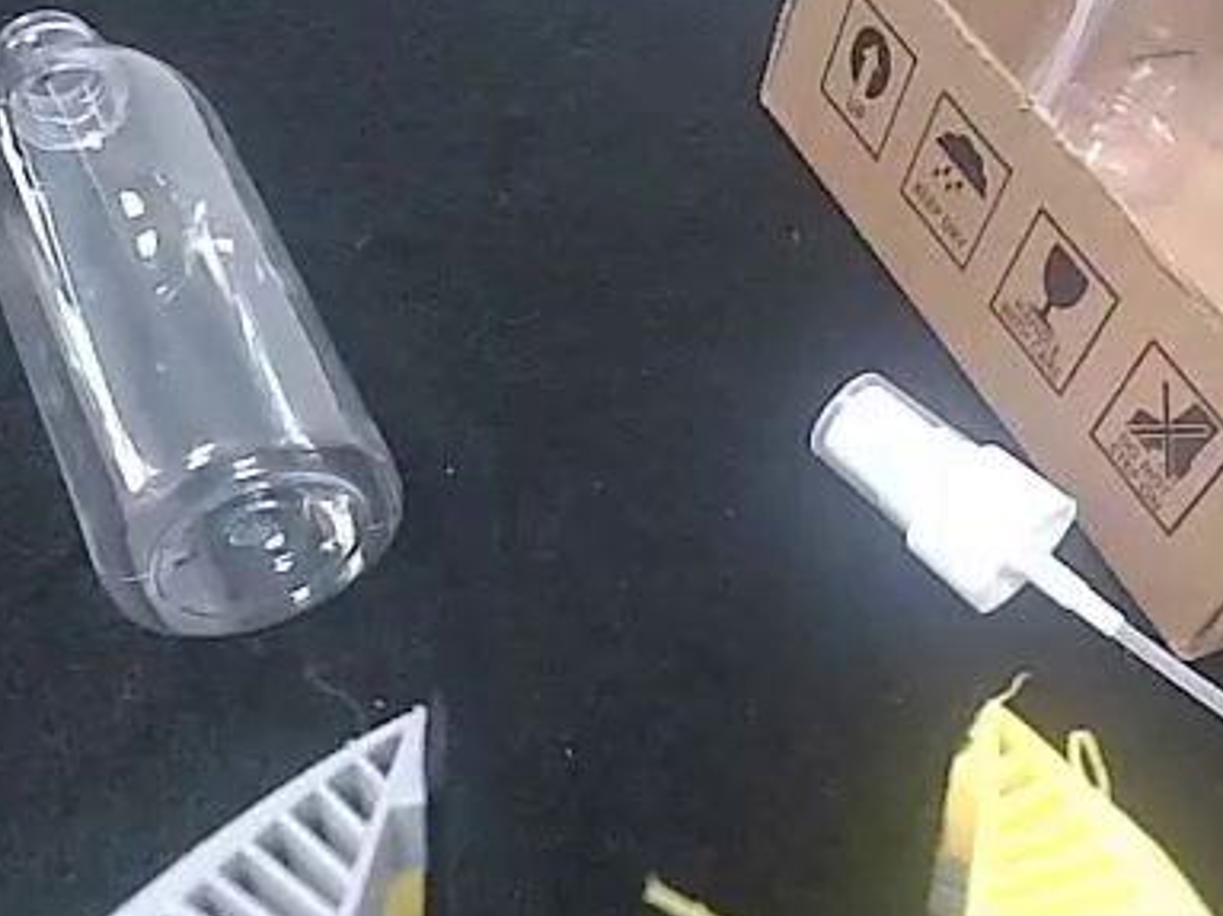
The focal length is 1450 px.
the bottle at <228, 467> span across ... 0.041 m
depth at the bottle at <228, 467> ... 0.191 m
